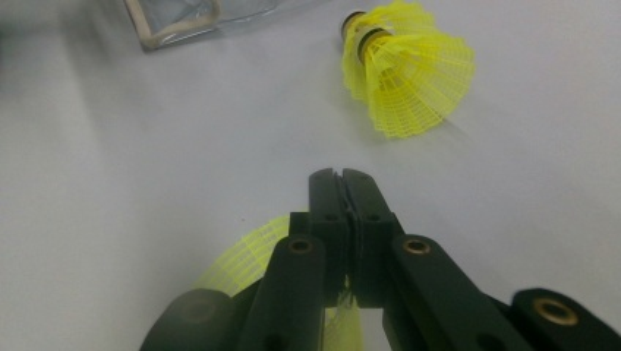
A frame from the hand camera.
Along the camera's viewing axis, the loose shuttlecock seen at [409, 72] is 0.212 metres out.
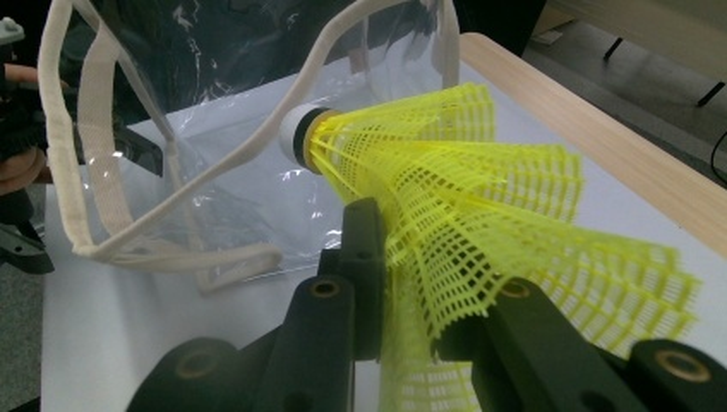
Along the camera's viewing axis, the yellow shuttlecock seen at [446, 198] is 0.092 metres out.
